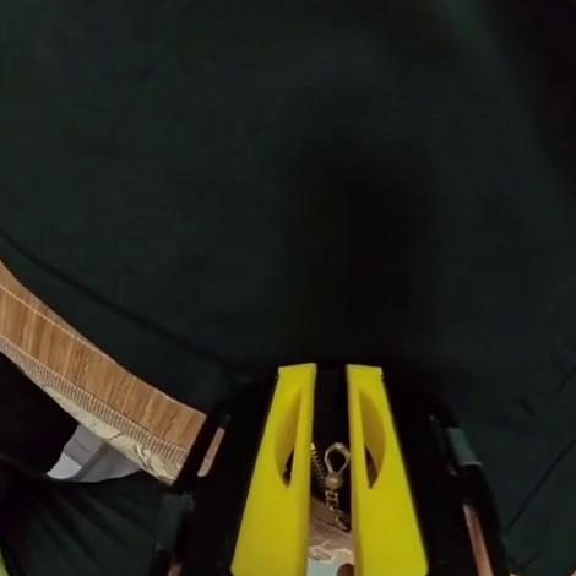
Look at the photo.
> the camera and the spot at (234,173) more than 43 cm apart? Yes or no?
No.
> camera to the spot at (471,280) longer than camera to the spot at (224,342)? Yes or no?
No.
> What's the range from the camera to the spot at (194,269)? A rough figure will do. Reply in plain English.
The spot at (194,269) sits about 20 cm away.
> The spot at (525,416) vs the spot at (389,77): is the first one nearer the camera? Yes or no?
No.
